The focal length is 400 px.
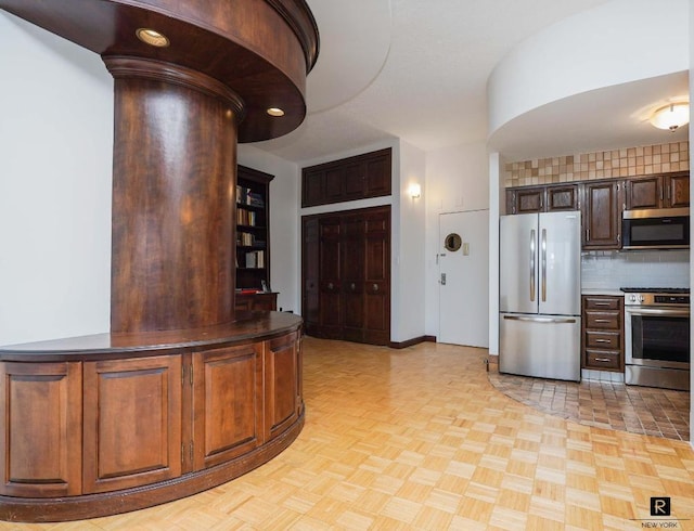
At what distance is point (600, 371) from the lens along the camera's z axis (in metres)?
4.29

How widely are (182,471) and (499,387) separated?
3.09 meters

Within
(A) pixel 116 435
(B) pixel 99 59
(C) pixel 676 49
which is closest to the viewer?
(A) pixel 116 435

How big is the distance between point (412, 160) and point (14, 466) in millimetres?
5652

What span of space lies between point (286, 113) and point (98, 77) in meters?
1.23

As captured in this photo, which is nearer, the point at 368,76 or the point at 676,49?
the point at 676,49

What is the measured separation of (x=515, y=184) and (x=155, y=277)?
4.39m

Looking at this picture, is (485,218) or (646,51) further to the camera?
(485,218)

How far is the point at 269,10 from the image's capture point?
2266 mm

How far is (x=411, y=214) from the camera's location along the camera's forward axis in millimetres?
6109

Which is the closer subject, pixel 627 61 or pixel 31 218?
pixel 31 218

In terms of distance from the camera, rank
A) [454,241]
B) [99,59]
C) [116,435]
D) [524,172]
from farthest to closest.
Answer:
[454,241] > [524,172] > [99,59] > [116,435]

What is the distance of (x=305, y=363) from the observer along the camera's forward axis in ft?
16.4

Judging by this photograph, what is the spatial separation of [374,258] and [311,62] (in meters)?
3.39

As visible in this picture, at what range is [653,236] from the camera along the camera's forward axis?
429cm

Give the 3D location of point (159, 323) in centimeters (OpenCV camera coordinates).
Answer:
(-111, 34, 237)

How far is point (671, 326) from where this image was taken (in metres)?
3.98

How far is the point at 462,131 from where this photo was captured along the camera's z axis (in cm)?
556

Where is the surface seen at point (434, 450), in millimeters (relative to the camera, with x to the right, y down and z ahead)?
(569, 1206, 2600)

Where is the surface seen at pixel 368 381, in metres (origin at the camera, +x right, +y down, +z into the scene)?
(0.22, 1.22, 4.17)

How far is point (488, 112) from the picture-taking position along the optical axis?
4148 mm

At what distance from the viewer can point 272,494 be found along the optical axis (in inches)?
81.8

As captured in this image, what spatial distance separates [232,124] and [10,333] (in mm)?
1778
